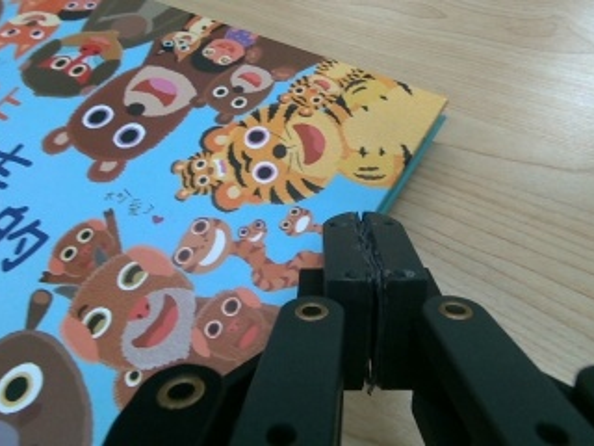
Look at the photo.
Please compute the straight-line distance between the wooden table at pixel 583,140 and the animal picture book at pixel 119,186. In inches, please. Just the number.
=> 6.4
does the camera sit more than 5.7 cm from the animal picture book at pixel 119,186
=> Yes.
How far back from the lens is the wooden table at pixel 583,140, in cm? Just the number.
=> 14.0
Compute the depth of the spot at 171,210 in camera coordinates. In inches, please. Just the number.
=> 5.0
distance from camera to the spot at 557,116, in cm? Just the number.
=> 14.7
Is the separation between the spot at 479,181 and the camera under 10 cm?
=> No.
